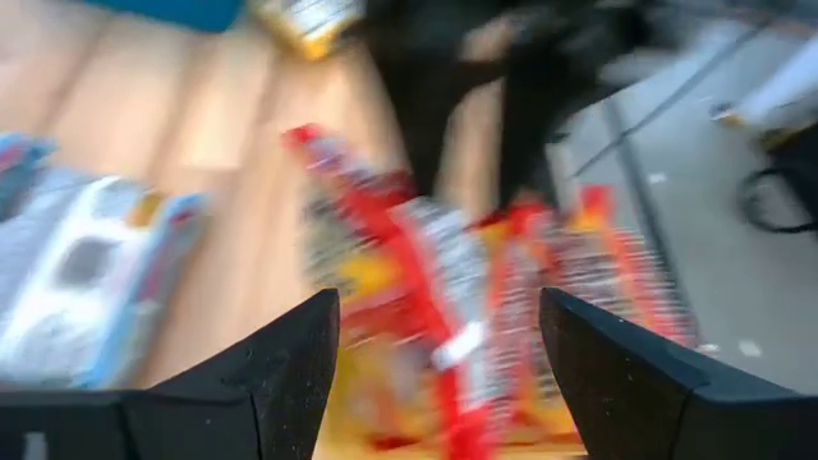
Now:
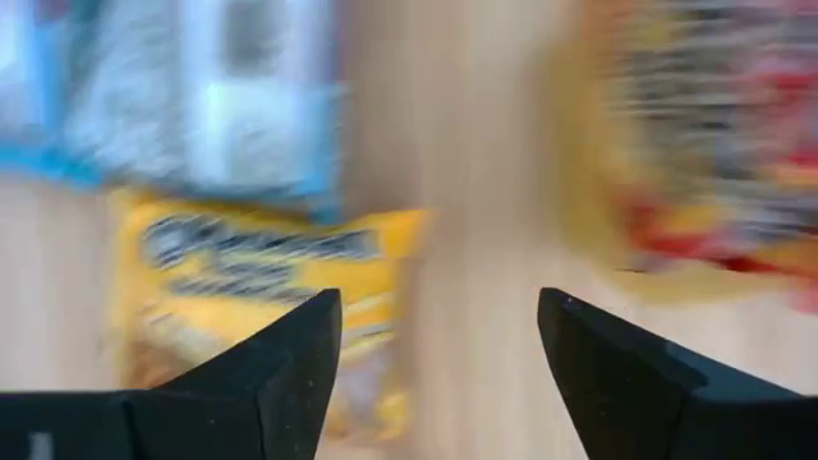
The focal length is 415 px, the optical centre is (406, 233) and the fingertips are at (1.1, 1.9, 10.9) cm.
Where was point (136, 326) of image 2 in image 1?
out of view
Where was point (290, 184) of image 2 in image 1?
[75, 375]
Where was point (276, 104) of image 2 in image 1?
[84, 310]
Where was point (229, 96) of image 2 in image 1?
[45, 301]
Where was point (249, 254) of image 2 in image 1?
out of view
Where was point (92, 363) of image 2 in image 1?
out of view
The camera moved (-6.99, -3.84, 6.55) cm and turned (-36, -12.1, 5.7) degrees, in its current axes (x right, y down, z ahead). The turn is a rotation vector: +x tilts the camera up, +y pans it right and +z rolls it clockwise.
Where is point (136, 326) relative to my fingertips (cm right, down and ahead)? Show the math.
Match in image 1: out of view, so can't triangulate
Estimated depth: about 17.7 cm
Right of the camera = (x - centre x) * depth / focal length = (136 - 406) * 17.7 / 415 = -11.5 cm
Down from the camera = (y - centre y) * depth / focal length = (326 - 233) * 17.7 / 415 = 4.0 cm
From the fingertips = (right, down, depth) - fingertips = (-11.5, 4.0, 17.7) - (1.1, 1.9, 10.9) = (-12.6, 2.1, 6.8) cm
Is that point where the fingertips would close? no
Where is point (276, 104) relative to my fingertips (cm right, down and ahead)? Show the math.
Match in image 1: (84, 310)
Lens distortion: small
With the camera's turn undone = (84, 310) rotated by (36, 12.1, -5.7) degrees = (188, 70)
Disparity in x = 188 - 276 = -88 px
Pixels from centre = 188 - 406 = -218 px
Depth = (focal length * move right - pixels from centre * move ahead) / disparity = (415 * (-6.99) - (-218) * 6.55) / (-88) = (-2900.85 - (-1427.9)) / (-88) = -1472.95 / (-88) = 16.7 cm
Right of the camera = (x - centre x) * depth / focal length = (276 - 406) * 16.7 / 415 = -5.2 cm
Down from the camera = (y - centre y) * depth / focal length = (104 - 233) * 16.7 / 415 = -5.2 cm
From the fingertips = (right, down, depth) - fingertips = (-5.2, -5.2, 16.7) - (1.1, 1.9, 10.9) = (-6.3, -7.1, 5.8) cm
Is that point where the fingertips would close? no
